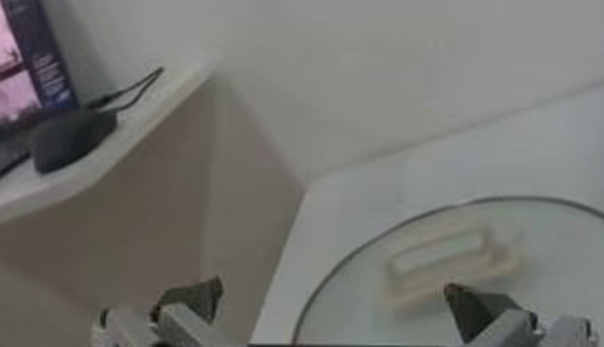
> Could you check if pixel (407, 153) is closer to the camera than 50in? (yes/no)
Yes
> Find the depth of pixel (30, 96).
76.4cm
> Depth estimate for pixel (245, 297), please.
91.4cm
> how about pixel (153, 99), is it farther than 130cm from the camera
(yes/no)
No
